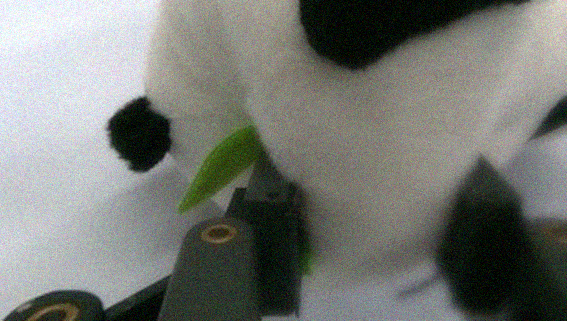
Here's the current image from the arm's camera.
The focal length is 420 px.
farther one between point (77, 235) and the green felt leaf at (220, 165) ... point (77, 235)
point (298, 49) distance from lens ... 0.074 meters
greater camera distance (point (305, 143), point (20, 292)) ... point (20, 292)
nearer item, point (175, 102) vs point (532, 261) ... point (532, 261)
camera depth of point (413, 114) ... 0.077 meters
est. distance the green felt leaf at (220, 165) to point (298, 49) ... 0.044 meters
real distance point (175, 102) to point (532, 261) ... 0.087 meters
